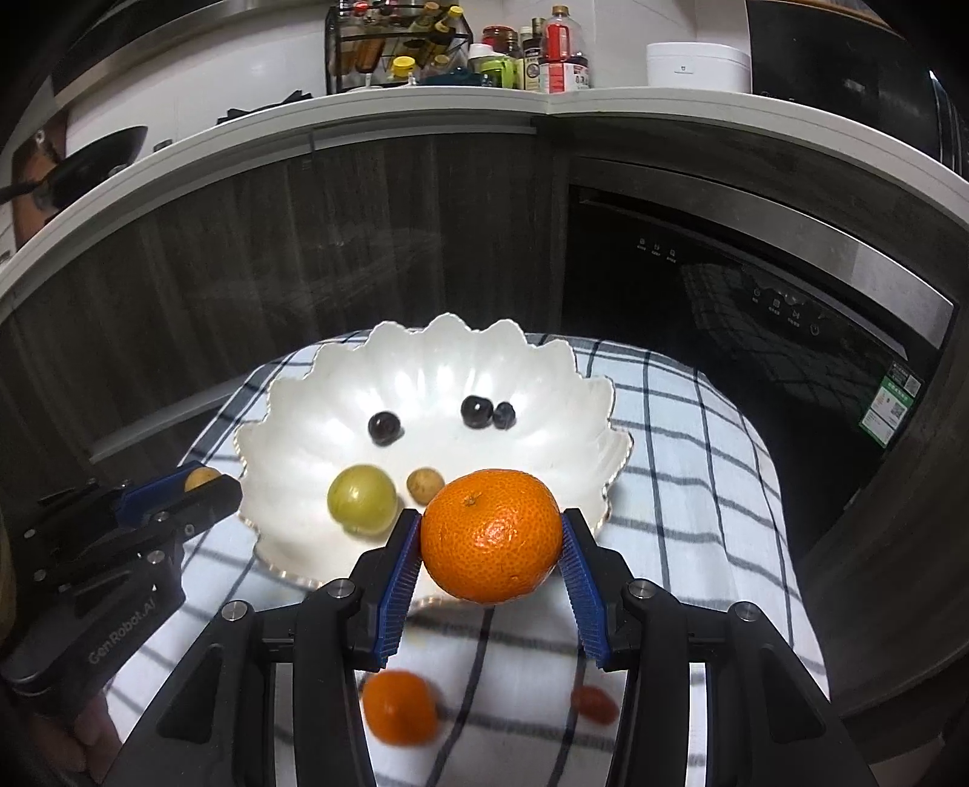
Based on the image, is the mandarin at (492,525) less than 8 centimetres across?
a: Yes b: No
a
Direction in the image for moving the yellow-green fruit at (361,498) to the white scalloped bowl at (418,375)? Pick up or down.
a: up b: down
a
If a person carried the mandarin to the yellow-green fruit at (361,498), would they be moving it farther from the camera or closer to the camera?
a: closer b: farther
b
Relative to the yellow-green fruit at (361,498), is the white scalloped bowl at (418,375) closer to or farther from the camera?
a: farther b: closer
a
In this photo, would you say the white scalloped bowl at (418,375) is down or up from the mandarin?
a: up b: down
a
